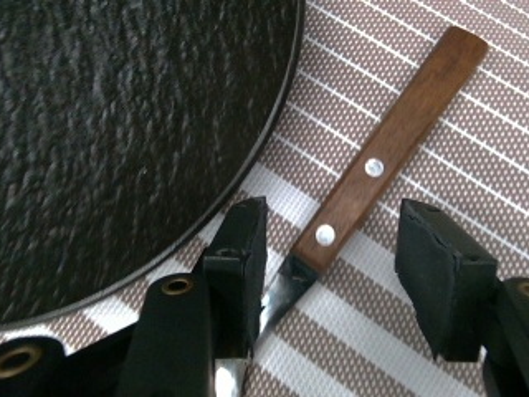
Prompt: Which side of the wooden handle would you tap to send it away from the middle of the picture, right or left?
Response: Left

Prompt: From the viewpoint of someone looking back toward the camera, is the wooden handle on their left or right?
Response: Left

